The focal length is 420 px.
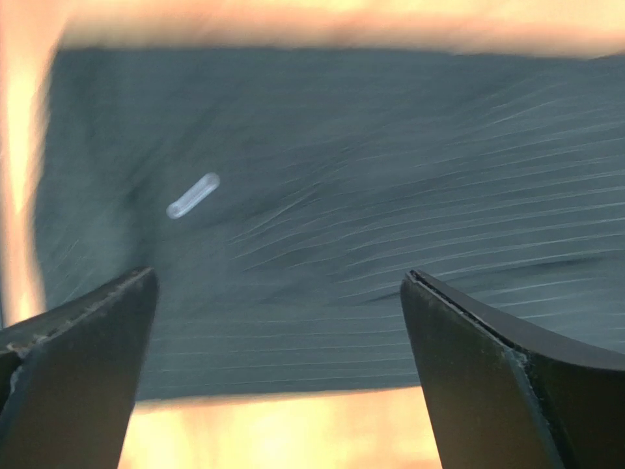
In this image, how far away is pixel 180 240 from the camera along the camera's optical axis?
28.5 centimetres

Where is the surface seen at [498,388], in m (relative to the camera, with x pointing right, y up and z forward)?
(0.037, -0.031, 0.087)

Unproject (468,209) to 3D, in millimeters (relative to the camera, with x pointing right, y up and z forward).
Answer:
(116, 19, 325)

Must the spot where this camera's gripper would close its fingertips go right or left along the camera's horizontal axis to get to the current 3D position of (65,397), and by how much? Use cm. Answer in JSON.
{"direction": "left", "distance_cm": 4.0}

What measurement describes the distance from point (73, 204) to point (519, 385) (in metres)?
0.281

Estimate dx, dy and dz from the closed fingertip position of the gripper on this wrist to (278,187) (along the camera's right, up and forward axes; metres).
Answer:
(-0.013, 0.050, 0.148)

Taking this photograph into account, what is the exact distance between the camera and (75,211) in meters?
0.271

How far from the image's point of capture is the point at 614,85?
1.123ft

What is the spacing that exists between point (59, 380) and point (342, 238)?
0.779 ft

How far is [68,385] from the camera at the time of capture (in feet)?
0.284

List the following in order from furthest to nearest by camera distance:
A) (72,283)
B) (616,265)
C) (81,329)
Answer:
(616,265)
(72,283)
(81,329)

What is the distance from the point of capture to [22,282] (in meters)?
0.267

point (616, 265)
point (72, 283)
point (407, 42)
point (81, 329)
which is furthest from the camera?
point (616, 265)

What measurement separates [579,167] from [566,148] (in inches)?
0.68

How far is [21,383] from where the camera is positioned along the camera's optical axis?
70mm

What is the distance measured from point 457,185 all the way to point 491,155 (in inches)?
1.42

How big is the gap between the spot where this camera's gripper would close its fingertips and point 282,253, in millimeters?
150

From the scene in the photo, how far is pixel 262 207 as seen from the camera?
29.5 cm

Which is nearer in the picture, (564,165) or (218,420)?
(218,420)

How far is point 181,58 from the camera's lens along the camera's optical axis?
0.921ft

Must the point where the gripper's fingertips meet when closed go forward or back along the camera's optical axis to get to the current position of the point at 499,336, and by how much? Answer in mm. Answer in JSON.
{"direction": "back", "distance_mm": 59}

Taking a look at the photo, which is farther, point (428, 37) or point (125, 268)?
point (428, 37)

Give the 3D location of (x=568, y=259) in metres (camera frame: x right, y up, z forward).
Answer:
(0.197, -0.019, 0.339)

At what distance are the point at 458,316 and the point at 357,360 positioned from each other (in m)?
0.220

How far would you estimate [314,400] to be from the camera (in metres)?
0.308

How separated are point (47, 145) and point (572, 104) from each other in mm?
386

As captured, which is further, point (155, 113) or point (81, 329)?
point (155, 113)
